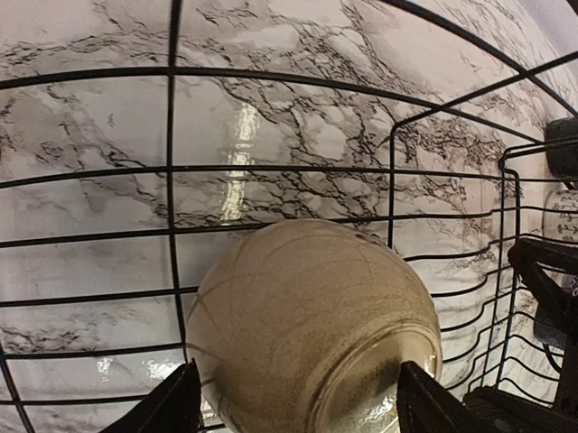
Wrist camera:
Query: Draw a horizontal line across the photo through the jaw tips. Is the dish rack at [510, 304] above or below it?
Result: Above
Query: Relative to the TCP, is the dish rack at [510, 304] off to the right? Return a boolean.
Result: True
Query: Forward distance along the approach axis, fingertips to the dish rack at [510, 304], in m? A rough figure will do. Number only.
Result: 0.15
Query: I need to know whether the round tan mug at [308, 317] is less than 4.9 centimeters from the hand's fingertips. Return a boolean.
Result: True
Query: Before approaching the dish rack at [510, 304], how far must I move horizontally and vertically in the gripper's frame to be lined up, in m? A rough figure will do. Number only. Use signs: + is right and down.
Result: (0.24, 0.11)
